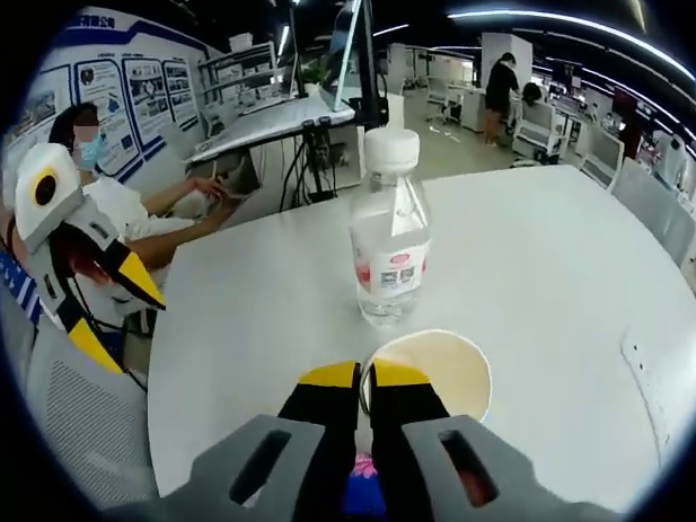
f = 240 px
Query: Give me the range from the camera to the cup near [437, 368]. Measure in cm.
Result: 10.7
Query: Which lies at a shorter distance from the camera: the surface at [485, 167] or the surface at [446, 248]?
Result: surface at [446, 248]
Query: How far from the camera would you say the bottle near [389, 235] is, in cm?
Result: 13.8
